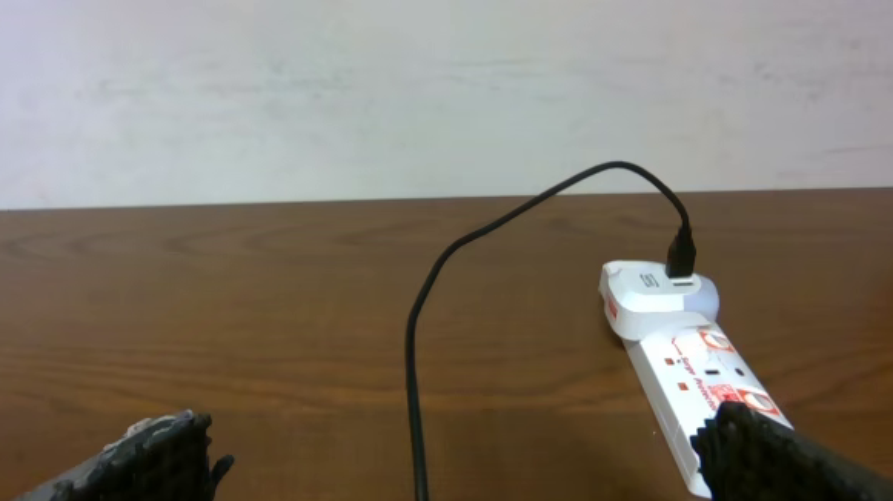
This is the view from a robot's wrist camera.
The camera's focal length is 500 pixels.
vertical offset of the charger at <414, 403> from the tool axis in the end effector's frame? It's 14.1cm down.
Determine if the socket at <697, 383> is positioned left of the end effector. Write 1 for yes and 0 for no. 0
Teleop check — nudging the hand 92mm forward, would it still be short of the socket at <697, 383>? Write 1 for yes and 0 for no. 1
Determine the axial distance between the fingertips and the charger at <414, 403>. Around 18.9cm to go.
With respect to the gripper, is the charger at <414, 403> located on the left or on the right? It's left for the charger at <414, 403>.
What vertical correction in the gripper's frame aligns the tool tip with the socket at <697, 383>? It's 11.2cm down in the gripper's frame.
